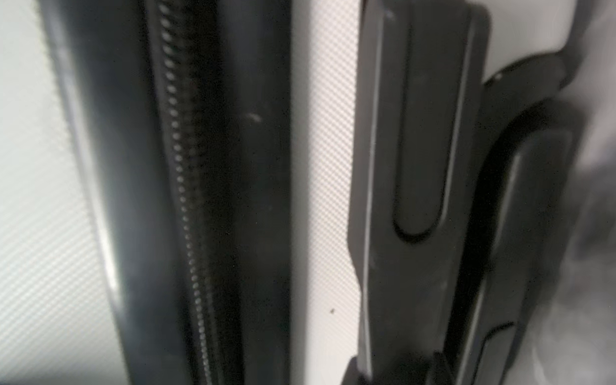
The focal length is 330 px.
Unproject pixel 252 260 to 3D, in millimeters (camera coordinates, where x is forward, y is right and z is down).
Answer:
(87, -12, 15)

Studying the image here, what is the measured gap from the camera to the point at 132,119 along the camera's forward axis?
68 mm

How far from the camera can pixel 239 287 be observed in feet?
0.292

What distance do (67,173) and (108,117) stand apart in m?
0.014

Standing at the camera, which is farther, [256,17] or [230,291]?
[230,291]

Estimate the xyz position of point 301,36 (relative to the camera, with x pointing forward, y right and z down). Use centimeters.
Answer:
(6.7, -0.1, -2.9)

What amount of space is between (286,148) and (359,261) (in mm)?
28

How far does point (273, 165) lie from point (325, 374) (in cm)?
6.5

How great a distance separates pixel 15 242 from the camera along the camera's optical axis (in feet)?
0.254

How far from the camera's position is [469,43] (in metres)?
0.056

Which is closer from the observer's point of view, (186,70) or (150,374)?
(186,70)

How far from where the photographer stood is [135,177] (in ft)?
0.235

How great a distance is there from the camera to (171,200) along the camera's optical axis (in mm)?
75

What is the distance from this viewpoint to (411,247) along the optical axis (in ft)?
0.224

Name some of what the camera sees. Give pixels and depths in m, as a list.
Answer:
- black handle (418,127): 0.060 m
- zipper (186,153): 0.072 m

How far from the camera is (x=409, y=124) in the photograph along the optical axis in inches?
2.35

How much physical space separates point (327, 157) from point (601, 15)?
0.091 meters
